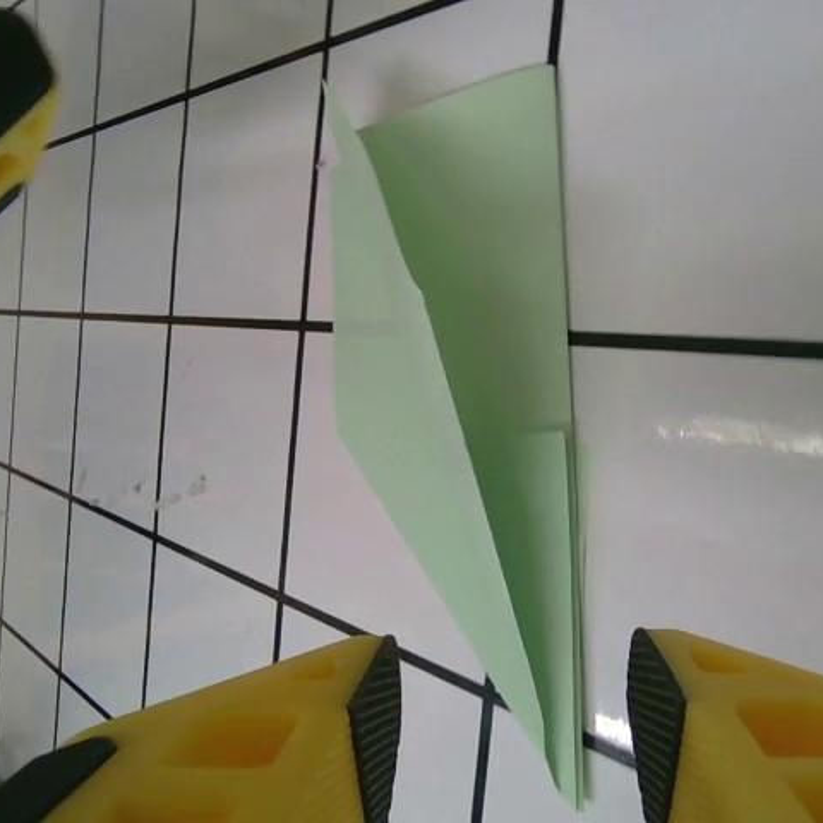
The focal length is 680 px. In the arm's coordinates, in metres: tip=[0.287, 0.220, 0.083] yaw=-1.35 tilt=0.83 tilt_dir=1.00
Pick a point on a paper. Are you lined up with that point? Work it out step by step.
Paper: pixel (450, 252)
Going straight down, the gripper lands at: (715, 592)
Error right in the picture ≈ -0.073 m
Error up in the picture ≈ 0.093 m
Picture right, in the arm's axes = (cos(yaw), sin(yaw)) = (cos(-1.35), sin(-1.35)) = (0.219, -0.976)
Picture up, in the arm's axes = (-sin(yaw), cos(yaw)) = (0.976, 0.219)
Move = error right * picture right + error up * picture up = -0.073 * (0.219, -0.976) + 0.093 * (0.976, 0.219) = (0.075, 0.092) m
New position = tip + move = (0.287, 0.220) + (0.075, 0.092) = (0.362, 0.312) m
Length of the move = sqrt(0.075^2 + 0.092^2) = 0.119 m
Lined up (within 0.02 m)? 0.119 >= 0.02, so no
